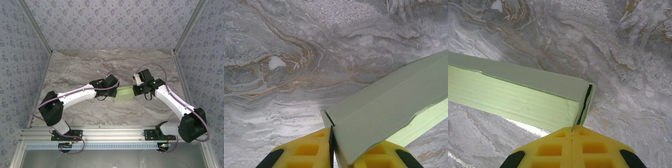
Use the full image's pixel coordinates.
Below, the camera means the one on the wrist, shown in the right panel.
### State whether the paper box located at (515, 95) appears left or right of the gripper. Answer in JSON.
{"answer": "left"}

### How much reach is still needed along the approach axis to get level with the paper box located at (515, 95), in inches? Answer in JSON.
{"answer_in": 0.7}

